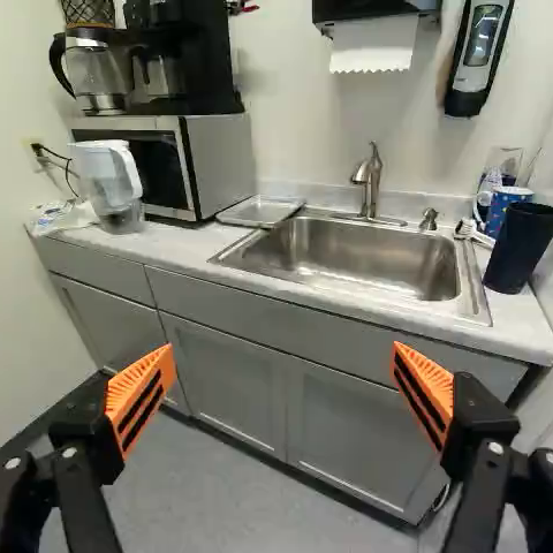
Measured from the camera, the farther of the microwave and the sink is the sink.
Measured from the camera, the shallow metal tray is 95.4 centimetres away.
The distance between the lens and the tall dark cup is 49.1 centimetres.
